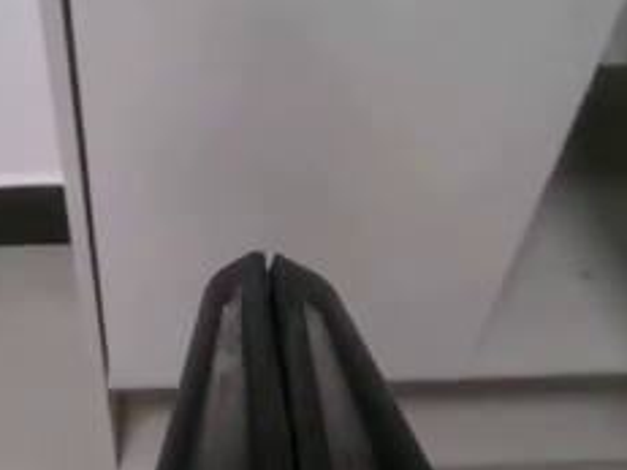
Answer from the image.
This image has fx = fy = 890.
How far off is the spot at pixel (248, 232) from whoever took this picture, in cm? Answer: 45.7cm
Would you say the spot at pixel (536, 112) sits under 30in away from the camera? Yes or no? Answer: yes
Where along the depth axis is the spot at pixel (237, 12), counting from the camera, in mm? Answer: 367mm
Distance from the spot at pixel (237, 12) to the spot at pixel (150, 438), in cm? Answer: 36.1cm
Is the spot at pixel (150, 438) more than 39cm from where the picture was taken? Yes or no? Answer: yes
